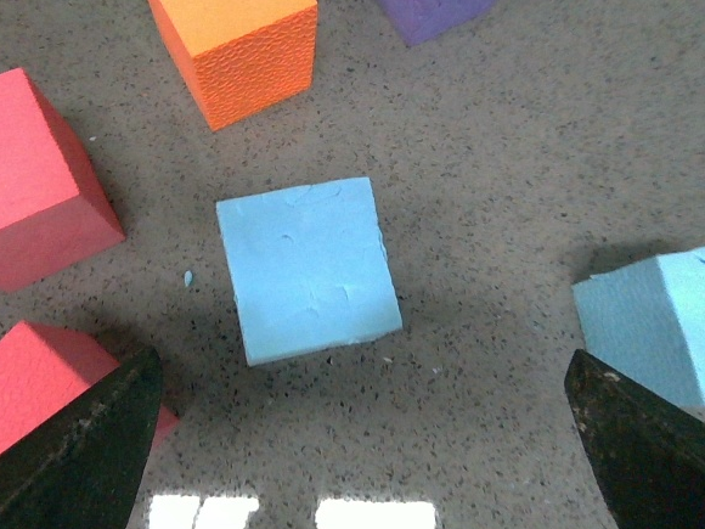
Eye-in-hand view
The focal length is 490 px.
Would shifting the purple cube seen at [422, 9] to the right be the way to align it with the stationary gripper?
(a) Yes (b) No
(b) No

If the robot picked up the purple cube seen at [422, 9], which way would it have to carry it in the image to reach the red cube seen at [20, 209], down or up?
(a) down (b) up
(a) down

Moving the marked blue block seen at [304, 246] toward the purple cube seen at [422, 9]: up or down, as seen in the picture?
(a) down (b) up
(b) up

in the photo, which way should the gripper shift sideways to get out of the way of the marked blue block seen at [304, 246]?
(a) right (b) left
(a) right

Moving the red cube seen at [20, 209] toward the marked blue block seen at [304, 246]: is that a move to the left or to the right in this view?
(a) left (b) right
(b) right

